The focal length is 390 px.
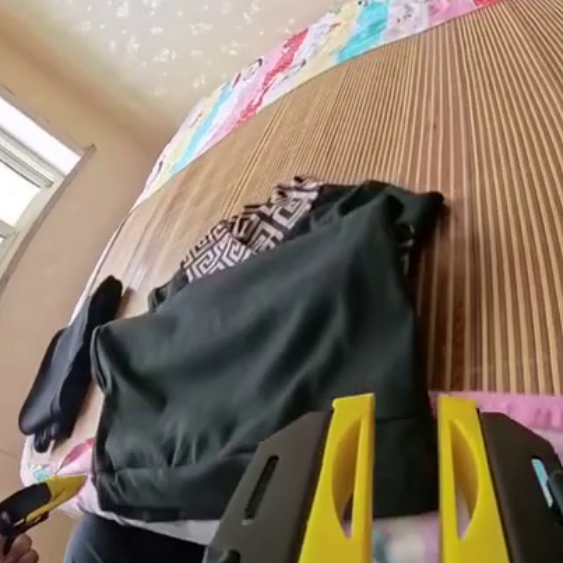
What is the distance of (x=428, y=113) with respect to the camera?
0.435m

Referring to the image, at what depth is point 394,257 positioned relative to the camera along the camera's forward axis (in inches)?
9.95

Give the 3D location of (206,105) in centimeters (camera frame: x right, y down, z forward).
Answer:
(-33.1, -72.5, 160.6)

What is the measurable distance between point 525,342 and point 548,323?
0.018 metres

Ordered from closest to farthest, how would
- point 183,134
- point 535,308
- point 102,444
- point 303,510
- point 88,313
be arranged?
point 303,510, point 535,308, point 102,444, point 88,313, point 183,134

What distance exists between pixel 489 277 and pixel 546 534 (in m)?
0.205

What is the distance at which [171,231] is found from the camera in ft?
2.722

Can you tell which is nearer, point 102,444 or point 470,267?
point 470,267

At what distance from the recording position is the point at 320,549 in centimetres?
6.2

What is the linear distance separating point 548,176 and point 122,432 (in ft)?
1.645

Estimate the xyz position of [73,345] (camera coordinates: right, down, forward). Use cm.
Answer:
(-43.5, 10.2, 77.6)

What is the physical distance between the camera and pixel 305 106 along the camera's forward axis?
0.726 m

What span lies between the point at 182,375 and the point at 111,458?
156 millimetres

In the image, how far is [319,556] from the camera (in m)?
0.060

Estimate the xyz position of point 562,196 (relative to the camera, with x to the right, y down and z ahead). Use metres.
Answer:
(0.188, -0.074, 0.232)

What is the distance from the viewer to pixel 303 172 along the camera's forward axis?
53.5cm

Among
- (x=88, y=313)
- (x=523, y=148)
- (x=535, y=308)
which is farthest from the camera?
(x=88, y=313)

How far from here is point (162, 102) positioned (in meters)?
1.804

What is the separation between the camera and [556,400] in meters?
0.147

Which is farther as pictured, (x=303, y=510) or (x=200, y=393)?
(x=200, y=393)

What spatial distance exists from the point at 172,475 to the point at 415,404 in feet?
0.822

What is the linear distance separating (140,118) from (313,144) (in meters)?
1.623

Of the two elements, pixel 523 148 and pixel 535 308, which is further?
pixel 523 148
